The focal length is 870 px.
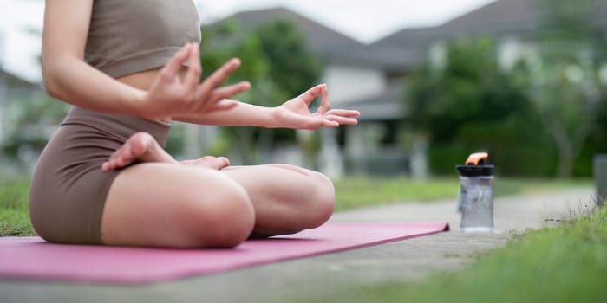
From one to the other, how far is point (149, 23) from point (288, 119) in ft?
2.17

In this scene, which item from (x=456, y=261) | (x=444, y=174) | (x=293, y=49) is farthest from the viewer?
(x=293, y=49)

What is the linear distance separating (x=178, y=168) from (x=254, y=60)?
1545 cm

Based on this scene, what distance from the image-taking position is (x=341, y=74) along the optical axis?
37.1 meters

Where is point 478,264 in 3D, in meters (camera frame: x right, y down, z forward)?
(0.53, 0.34, 2.62)

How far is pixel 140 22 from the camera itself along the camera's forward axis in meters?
3.20

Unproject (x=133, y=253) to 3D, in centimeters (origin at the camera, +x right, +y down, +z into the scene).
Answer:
(-54, 32, 275)

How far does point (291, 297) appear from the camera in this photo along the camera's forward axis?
6.64 feet

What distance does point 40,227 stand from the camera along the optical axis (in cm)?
323

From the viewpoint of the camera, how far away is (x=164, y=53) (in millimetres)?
3236

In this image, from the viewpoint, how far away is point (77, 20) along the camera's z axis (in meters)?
3.01

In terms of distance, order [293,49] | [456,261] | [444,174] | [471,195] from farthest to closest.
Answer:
[293,49], [444,174], [471,195], [456,261]

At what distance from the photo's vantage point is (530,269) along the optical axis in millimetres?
2418

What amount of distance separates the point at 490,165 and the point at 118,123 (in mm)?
2197

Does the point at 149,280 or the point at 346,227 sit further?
the point at 346,227

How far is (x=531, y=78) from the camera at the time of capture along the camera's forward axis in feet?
82.4

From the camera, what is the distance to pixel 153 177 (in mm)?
2896

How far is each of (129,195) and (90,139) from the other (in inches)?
14.5

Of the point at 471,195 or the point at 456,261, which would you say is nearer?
the point at 456,261

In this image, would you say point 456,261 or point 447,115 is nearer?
point 456,261

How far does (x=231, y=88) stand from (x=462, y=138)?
917 inches

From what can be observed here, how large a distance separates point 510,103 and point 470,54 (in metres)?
2.31

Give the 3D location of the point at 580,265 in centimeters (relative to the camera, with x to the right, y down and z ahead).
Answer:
(79, 32, 247)
